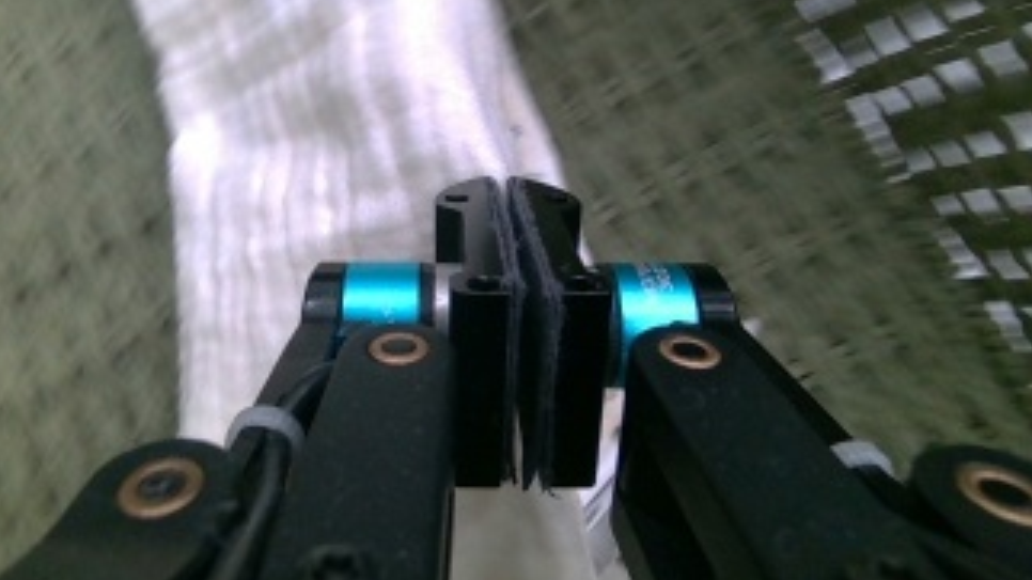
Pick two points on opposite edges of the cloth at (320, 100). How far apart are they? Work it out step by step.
Physical size ≈ 8.1 cm
Opposite edges: (170, 126), (515, 67)
Size in the image = sqrt((515 - 170)^2 + (126 - 67)^2) = 350 px
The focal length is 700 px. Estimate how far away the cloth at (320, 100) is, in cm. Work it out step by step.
Depth = focal length * physical size / size in the image = 700 * 8.1 / 350 = 16.2 cm
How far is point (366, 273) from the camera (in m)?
0.090
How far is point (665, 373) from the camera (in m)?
0.068
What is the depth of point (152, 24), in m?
0.164
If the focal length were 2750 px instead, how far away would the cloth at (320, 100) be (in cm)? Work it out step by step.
Depth = focal length * physical size / size in the image = 2750 * 8.1 / 350 = 63.6 cm
